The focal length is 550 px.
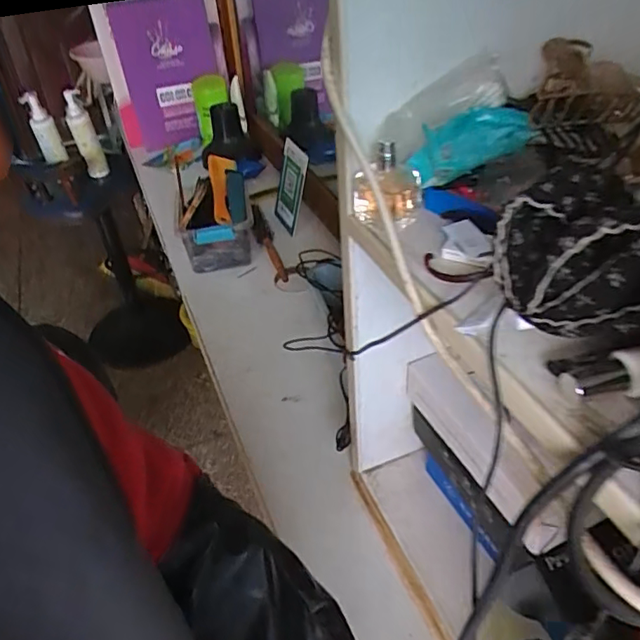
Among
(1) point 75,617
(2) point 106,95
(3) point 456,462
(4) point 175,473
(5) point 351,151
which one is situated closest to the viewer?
(1) point 75,617

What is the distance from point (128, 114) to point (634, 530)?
1.74 m

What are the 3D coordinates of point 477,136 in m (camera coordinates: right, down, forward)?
(0.118, -0.138, 0.415)

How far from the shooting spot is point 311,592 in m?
0.35

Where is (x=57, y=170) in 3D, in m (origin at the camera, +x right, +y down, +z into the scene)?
(-0.773, -0.442, 1.631)

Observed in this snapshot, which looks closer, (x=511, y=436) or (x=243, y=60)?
(x=511, y=436)

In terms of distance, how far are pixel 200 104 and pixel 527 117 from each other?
1309 millimetres

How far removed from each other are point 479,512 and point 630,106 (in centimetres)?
37.5

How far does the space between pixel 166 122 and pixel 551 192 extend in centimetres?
151.7

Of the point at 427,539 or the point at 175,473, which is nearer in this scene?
the point at 175,473

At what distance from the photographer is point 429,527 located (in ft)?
2.03

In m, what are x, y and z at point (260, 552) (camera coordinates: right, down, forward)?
(-0.037, 0.144, 0.341)

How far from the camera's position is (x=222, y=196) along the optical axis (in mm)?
1083

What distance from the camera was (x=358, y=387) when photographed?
61.1 cm

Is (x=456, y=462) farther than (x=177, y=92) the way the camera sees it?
No

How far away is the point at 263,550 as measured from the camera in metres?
0.34

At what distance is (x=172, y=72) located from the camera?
5.268ft

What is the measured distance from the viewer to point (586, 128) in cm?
41.8

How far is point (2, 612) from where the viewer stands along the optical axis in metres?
0.16

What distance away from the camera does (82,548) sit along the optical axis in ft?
0.61

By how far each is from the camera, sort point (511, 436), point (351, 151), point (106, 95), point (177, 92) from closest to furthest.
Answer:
1. point (511, 436)
2. point (351, 151)
3. point (177, 92)
4. point (106, 95)

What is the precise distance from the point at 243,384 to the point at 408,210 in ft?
1.61

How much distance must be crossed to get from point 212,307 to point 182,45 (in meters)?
0.99
